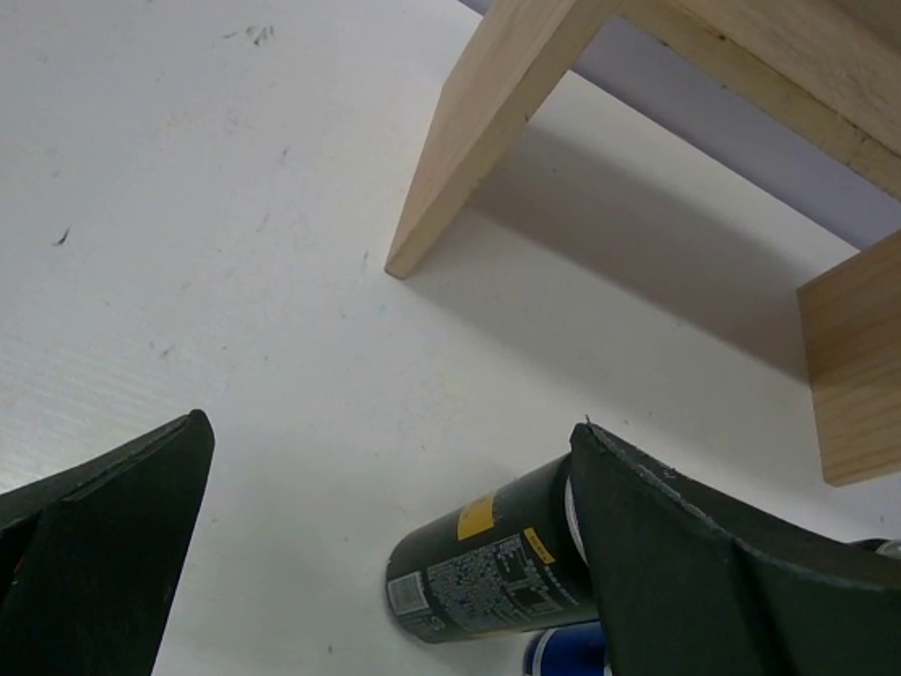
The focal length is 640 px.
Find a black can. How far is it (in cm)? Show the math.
Pixel: (489, 576)
Edges: (472, 502), (497, 633)
Span in the image = √((497 − 472)² + (633 − 502)²) = 133 px
Real span ≈ 5.1 cm
Distance = focal length × real span ÷ span in the image = 640 × 5.1 ÷ 133 = 24.5 cm
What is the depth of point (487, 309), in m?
0.42
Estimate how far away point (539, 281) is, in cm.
45.3
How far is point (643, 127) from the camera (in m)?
0.60
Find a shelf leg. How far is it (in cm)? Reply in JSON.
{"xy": [497, 112], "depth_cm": 28.4}
